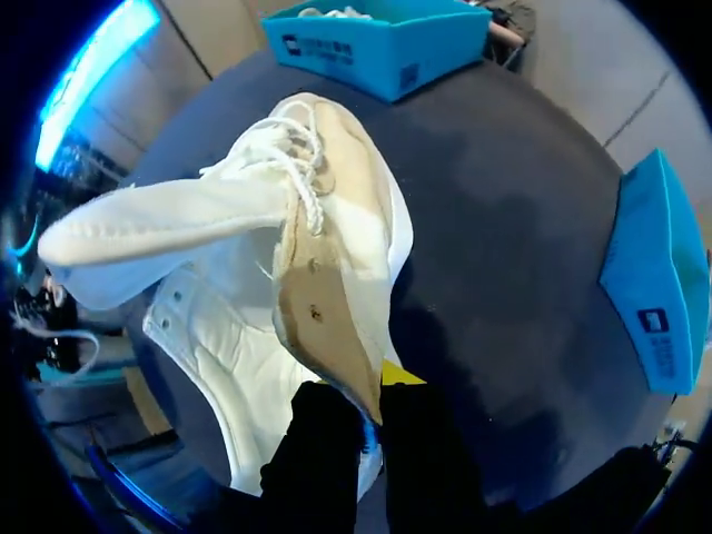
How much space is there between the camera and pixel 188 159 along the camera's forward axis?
1.062 ft

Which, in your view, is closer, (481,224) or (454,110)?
(481,224)

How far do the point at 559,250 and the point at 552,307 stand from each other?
0.08m

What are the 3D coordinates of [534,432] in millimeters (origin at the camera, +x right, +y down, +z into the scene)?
(207, 201, 191)

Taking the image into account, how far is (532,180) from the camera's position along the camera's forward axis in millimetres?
252

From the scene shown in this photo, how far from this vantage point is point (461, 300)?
234 millimetres

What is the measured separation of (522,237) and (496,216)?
0.04 m

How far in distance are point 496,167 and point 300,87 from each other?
37.4cm

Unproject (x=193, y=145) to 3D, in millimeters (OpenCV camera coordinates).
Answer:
(-380, -274, 332)

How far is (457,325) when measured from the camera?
22.9cm

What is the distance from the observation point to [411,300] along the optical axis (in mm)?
238

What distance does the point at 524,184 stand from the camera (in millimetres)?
252

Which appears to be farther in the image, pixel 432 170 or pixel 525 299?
pixel 432 170

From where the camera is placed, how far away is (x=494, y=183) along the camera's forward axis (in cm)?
25.5

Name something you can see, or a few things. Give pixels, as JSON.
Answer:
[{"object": "shoe", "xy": [224, 323]}]

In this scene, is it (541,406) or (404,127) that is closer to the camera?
(541,406)

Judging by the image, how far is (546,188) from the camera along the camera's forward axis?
9.77 inches

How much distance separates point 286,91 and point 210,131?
0.18 meters
